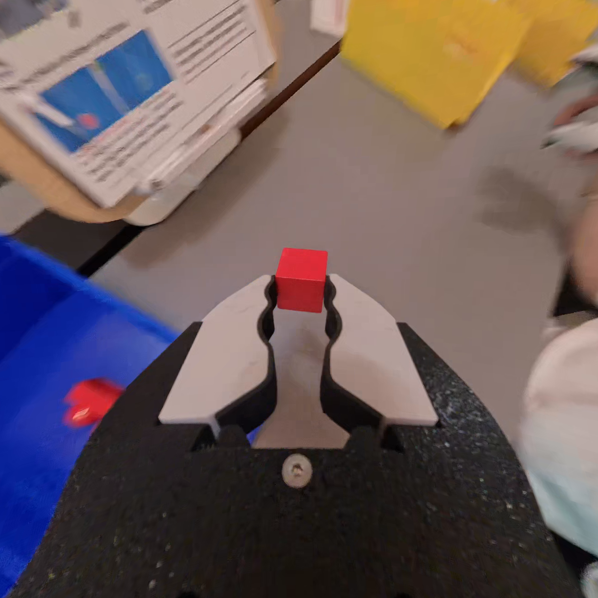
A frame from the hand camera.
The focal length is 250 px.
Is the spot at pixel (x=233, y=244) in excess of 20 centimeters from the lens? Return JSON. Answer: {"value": true}
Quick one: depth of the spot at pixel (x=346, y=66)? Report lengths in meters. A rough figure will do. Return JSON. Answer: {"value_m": 0.51}
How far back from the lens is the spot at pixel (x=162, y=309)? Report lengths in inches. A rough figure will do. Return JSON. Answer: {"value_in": 13}
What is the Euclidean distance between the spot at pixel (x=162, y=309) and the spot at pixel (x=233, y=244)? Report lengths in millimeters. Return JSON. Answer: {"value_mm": 129}
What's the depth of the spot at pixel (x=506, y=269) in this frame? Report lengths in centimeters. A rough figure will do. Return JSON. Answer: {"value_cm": 42}
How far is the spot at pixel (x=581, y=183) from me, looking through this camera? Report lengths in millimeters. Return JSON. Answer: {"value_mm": 516}
